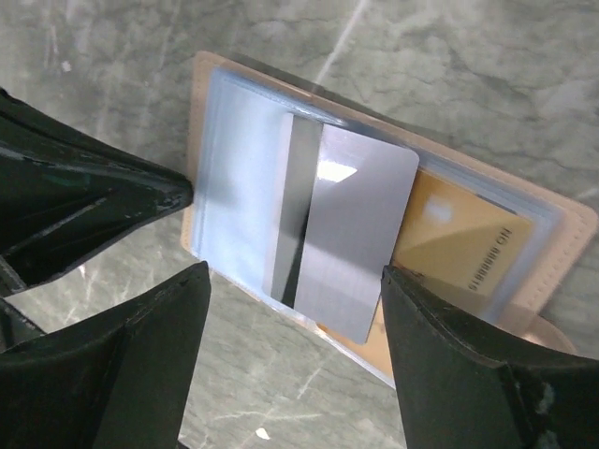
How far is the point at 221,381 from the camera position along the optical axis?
0.831ft

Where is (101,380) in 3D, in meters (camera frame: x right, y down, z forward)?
(-0.036, 0.028, 0.074)

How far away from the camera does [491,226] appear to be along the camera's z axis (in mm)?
125

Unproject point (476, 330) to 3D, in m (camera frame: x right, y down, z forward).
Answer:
(0.037, 0.022, 0.084)

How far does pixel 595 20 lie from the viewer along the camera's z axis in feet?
0.34

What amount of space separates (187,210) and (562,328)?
0.17 meters

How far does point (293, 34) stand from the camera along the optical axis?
0.495ft

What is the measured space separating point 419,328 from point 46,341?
3.13 inches

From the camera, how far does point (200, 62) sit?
0.18m

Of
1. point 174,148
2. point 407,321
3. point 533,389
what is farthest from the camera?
point 174,148

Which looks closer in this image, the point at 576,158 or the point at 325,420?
the point at 576,158

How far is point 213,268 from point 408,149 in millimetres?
119

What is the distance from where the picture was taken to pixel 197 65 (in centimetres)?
18.0

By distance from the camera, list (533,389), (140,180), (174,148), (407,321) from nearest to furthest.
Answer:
(533,389) → (407,321) → (140,180) → (174,148)

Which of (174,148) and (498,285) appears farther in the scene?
(174,148)

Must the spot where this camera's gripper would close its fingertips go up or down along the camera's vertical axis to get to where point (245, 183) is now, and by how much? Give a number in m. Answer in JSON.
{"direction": "up", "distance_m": 0.036}

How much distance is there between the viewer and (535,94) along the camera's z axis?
0.12 metres

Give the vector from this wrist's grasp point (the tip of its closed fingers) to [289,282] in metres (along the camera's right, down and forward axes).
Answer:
(-0.002, 0.007, 0.030)

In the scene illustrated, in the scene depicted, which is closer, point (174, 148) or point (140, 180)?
point (140, 180)

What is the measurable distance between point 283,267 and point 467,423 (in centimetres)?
11.8

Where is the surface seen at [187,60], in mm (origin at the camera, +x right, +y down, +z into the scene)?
(-50, -74, 182)

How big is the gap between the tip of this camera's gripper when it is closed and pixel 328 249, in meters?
0.02

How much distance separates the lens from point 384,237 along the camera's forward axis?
147 millimetres

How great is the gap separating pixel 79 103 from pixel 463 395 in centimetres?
25.0

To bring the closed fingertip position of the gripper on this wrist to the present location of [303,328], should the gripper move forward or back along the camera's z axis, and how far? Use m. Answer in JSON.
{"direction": "forward", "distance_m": 0.050}

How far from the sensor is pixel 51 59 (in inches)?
9.33
